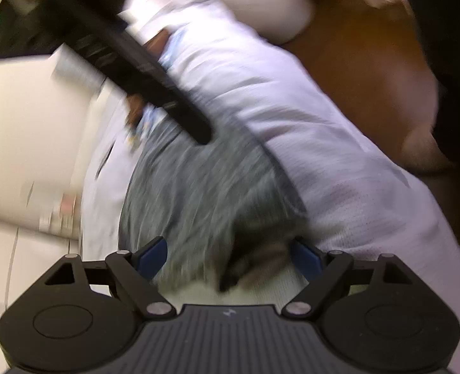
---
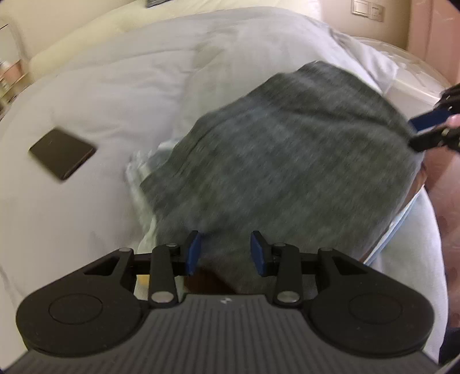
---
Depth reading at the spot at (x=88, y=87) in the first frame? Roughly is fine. The estimated depth of the spot at (x=88, y=87) in the first frame from the camera is 117 cm.
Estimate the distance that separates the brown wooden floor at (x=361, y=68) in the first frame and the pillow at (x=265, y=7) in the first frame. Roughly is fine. The brown wooden floor at (x=361, y=68) in the first frame and the pillow at (x=265, y=7) in the first frame sit about 48 cm from each other.
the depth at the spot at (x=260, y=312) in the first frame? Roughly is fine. Looking through the camera, the spot at (x=260, y=312) in the first frame is about 6 cm away.
